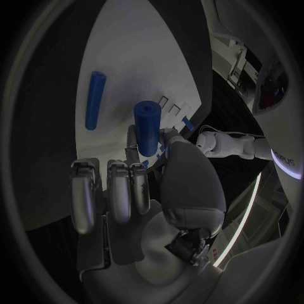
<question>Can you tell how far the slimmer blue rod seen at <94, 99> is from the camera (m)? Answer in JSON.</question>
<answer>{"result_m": 0.065}</answer>
